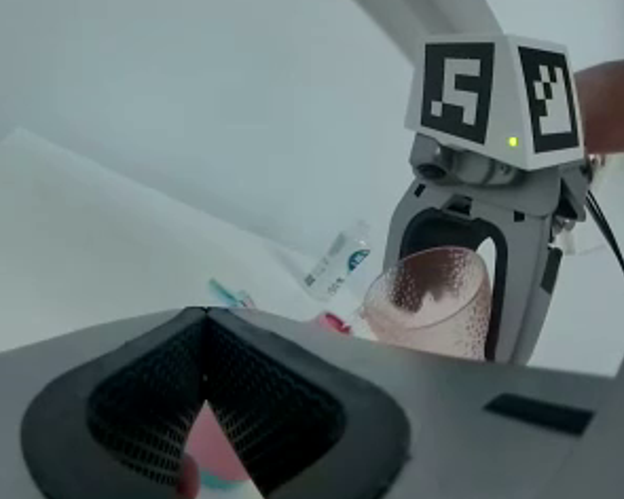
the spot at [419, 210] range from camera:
9.7 inches
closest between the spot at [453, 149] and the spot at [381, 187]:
the spot at [453, 149]
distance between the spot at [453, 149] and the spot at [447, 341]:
4.4 inches
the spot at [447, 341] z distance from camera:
7.3 inches
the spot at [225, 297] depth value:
16.4 inches
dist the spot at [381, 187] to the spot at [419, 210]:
27.2 inches
